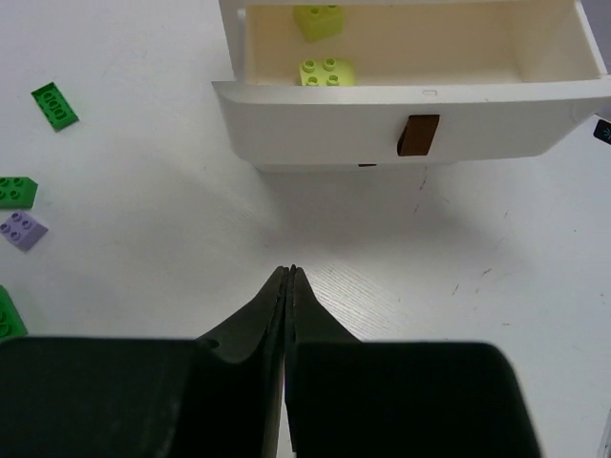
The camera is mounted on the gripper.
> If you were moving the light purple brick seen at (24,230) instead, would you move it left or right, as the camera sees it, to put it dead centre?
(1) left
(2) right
2
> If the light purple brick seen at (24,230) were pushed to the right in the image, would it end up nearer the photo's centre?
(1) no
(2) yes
2
